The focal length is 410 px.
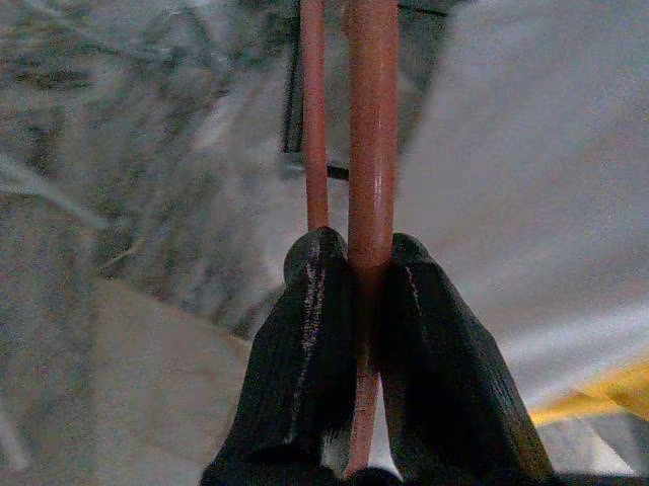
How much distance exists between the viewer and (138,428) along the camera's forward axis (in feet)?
2.170

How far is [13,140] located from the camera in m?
0.859

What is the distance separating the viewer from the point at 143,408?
67.5 cm

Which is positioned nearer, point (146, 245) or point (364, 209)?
point (364, 209)

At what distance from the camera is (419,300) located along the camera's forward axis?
0.067 m

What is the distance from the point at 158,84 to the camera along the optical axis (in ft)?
3.124

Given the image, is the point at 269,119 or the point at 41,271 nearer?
the point at 41,271

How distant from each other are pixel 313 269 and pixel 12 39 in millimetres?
1247

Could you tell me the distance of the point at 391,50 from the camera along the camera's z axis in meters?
0.072

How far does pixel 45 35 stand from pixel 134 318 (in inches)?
29.63

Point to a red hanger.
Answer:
(372, 153)

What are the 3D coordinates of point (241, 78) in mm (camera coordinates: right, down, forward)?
(-202, -395, 985)

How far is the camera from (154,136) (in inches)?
35.29

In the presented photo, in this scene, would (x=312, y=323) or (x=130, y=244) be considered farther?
(x=130, y=244)

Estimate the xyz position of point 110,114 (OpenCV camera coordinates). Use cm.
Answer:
(-48.2, -28.3, 90.7)

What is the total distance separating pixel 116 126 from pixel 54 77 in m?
0.204

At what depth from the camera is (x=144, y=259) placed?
2.612 ft

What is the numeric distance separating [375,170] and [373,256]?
0.016 m
